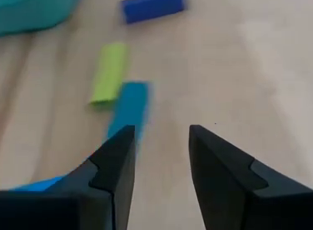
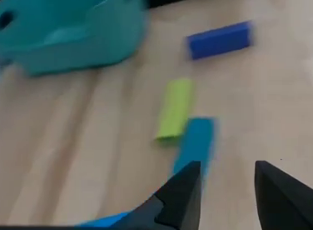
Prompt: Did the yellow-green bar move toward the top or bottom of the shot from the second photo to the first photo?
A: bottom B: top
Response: B

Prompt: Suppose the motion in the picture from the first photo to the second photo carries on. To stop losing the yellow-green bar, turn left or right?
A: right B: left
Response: A

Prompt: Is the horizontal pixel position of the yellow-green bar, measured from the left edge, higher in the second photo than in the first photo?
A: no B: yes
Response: B

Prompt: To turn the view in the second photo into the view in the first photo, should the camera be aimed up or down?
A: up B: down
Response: B

